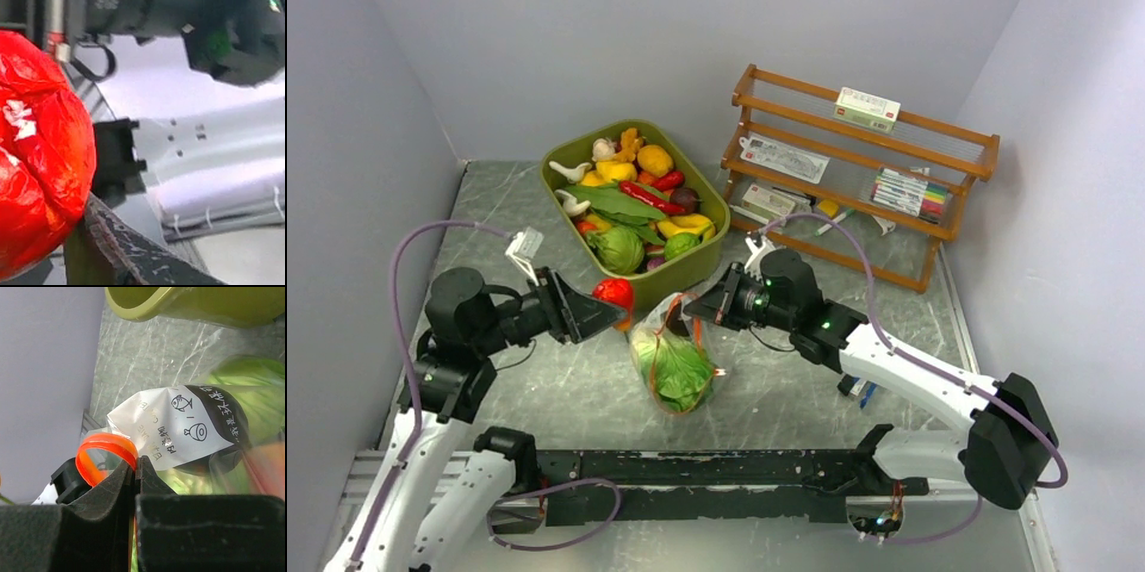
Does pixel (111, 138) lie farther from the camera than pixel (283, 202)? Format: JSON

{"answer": false}

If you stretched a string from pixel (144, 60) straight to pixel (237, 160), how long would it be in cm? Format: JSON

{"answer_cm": 35.6}

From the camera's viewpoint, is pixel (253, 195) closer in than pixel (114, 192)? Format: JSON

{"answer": false}

